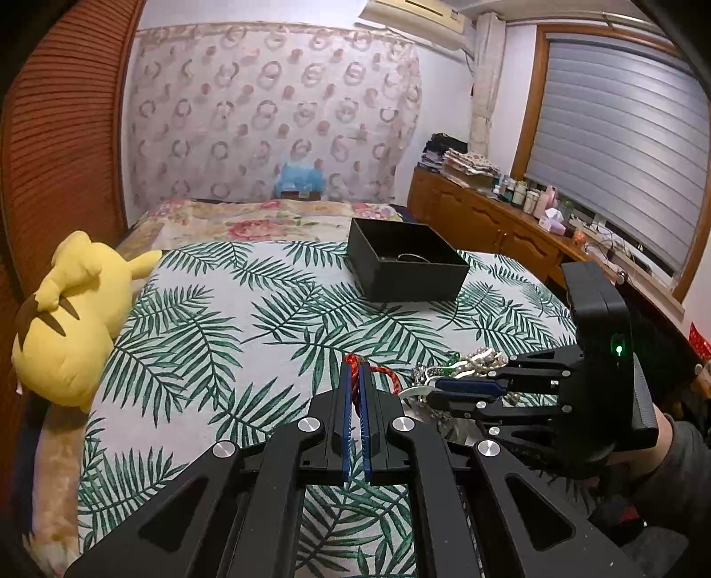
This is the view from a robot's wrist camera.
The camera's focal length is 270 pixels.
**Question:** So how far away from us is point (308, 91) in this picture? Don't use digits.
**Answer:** One hundred fifty-seven centimetres.

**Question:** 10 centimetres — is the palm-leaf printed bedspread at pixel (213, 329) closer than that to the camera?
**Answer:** No.

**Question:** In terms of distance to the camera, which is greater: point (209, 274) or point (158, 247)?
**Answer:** Point (158, 247).

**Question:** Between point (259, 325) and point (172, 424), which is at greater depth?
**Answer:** Point (259, 325).

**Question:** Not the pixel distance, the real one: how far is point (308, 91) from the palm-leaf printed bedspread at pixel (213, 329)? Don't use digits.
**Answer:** Two hundred nine centimetres.

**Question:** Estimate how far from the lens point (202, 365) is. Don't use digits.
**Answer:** Twenty-one centimetres.

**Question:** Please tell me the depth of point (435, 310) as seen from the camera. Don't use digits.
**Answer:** Thirty-three centimetres.

